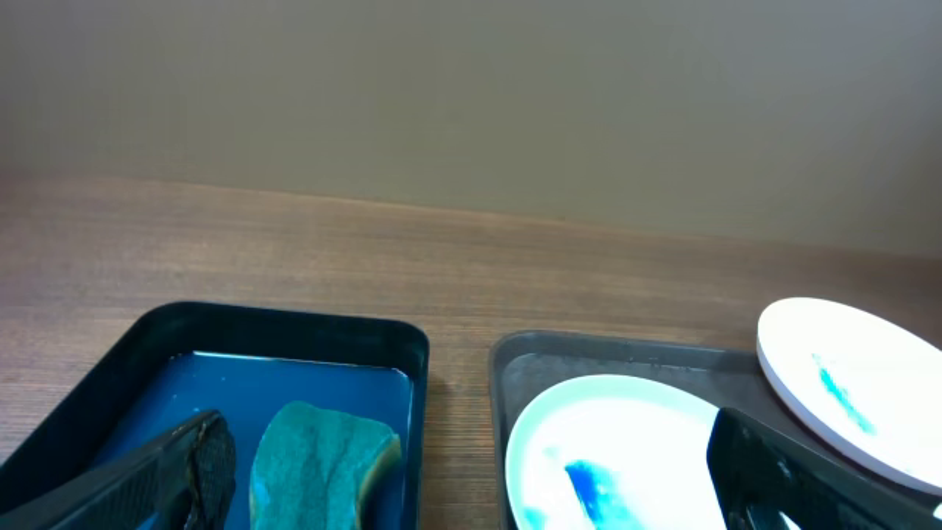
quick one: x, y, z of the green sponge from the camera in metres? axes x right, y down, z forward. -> [-0.076, 0.099, 0.245]
